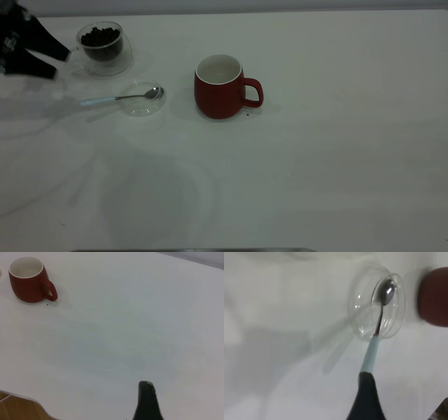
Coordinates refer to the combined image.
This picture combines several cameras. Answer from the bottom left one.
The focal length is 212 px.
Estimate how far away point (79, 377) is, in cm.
47.7
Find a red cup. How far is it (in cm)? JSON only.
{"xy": [29, 281], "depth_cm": 50.5}
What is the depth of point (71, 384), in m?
0.466
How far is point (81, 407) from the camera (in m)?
0.444
